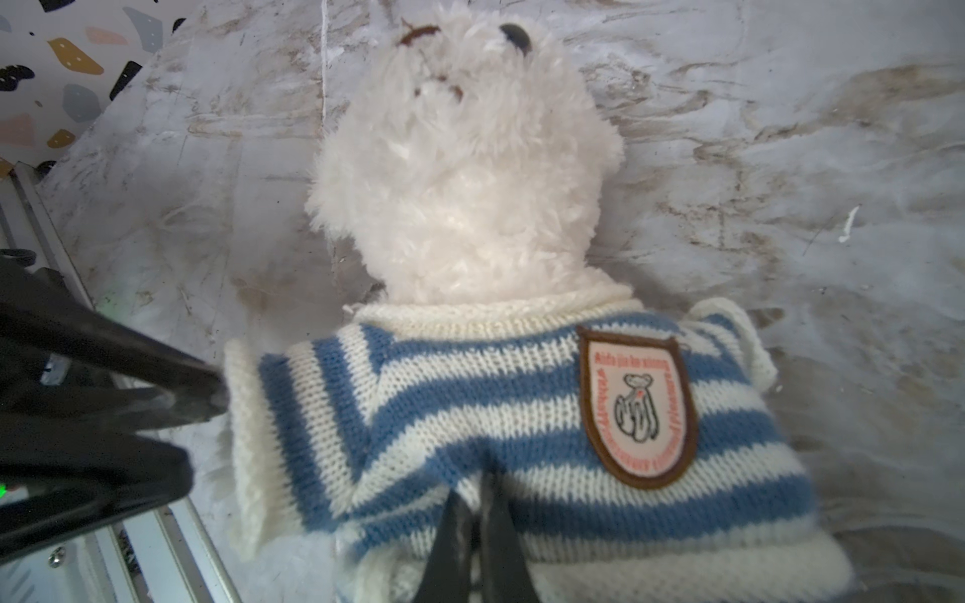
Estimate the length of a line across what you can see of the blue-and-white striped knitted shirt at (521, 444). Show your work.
Physical span ~ 13.8 cm
Edge pixels: (234, 447), (785, 442)
Apparent span = sqrt((785 - 234)**2 + (447 - 442)**2) = 551 px
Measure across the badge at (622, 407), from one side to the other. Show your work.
Physical span ~ 3.0 cm
Edge pixels: (582, 409), (693, 404)
Apparent span = sqrt((693 - 582)**2 + (409 - 404)**2) = 111 px
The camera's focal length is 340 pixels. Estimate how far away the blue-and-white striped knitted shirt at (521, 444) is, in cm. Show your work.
Depth = focal length * physical span / apparent span = 340 * 13.8 / 551 = 8.5 cm
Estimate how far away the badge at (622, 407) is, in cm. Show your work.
Depth = focal length * physical span / apparent span = 340 * 3.0 / 111 = 9.2 cm
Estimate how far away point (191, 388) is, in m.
0.094
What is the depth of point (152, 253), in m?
0.277
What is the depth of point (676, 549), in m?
0.077
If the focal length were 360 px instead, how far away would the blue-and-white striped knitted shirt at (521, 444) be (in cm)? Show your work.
Depth = focal length * physical span / apparent span = 360 * 13.8 / 551 = 9.0 cm
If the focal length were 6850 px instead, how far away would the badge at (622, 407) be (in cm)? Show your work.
Depth = focal length * physical span / apparent span = 6850 * 3.0 / 111 = 185.1 cm
